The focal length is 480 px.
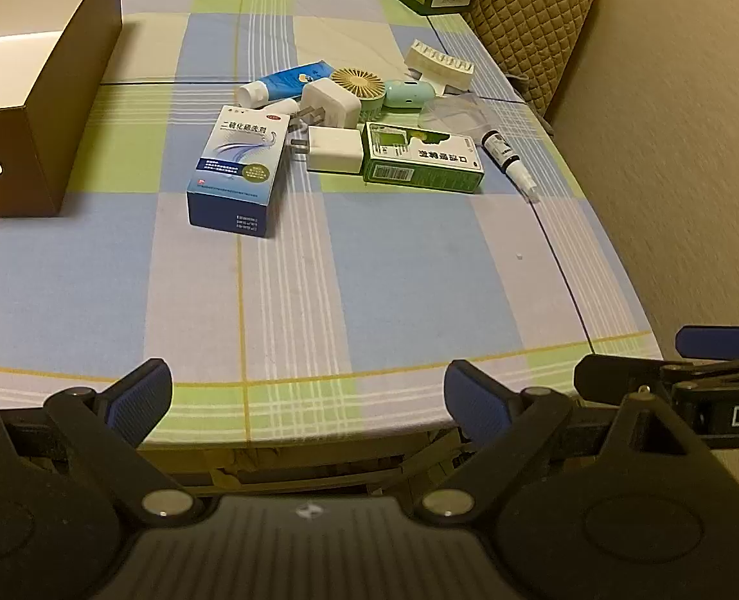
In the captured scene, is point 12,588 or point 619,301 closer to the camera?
point 12,588

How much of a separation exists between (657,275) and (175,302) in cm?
99.7

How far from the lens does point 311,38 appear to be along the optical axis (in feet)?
1.844

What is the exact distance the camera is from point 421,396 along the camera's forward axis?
0.341 m

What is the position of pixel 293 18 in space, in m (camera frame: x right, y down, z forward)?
(-0.099, -0.389, 0.578)

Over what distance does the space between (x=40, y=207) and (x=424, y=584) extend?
399 mm

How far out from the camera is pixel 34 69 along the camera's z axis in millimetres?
418

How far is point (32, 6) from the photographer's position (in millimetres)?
414

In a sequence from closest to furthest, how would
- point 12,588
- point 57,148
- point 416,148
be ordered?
point 12,588 < point 57,148 < point 416,148

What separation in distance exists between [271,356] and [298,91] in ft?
0.997

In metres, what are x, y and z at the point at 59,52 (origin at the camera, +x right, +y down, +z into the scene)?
(-0.242, -0.192, 0.283)

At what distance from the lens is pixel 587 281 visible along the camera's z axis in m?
0.444

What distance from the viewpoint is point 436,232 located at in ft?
1.402

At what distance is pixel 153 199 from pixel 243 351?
16.0cm

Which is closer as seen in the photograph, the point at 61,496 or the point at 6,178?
the point at 61,496

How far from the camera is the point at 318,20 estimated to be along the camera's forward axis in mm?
592

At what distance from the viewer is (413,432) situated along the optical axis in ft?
1.081
